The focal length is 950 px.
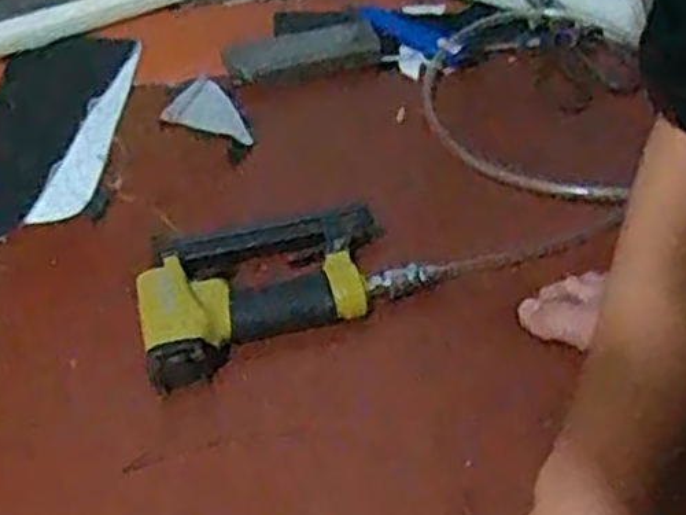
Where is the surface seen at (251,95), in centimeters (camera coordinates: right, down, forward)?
(-8.5, -15.1, 88.4)

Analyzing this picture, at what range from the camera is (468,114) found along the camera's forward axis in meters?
0.913

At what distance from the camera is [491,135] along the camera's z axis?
35.57 inches

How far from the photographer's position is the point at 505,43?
0.948m

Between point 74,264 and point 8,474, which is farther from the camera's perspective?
point 74,264

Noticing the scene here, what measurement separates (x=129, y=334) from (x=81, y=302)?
0.179ft

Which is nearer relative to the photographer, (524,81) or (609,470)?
(609,470)

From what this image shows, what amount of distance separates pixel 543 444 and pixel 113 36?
59.7 centimetres

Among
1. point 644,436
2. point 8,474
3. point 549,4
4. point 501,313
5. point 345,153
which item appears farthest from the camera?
point 549,4

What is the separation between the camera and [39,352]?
71.0 cm

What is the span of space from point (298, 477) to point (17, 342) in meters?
0.243

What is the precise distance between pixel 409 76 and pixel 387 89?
3.2 cm

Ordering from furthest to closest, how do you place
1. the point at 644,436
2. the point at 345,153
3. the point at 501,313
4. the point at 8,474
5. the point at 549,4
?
the point at 549,4
the point at 345,153
the point at 501,313
the point at 8,474
the point at 644,436

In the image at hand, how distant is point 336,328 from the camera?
2.352 ft

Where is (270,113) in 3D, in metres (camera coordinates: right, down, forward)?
(-0.067, -0.133, 0.877)

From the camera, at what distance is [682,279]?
1.483ft

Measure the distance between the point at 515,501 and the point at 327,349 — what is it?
179mm

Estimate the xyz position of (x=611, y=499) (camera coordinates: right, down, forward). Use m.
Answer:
(0.129, 0.116, 0.461)

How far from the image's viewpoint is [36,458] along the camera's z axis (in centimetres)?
64.6

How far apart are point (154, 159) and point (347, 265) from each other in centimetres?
22.6

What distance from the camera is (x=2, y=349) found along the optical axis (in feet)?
2.330

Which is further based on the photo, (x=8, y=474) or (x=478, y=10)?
(x=478, y=10)

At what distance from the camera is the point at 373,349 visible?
2.335 ft
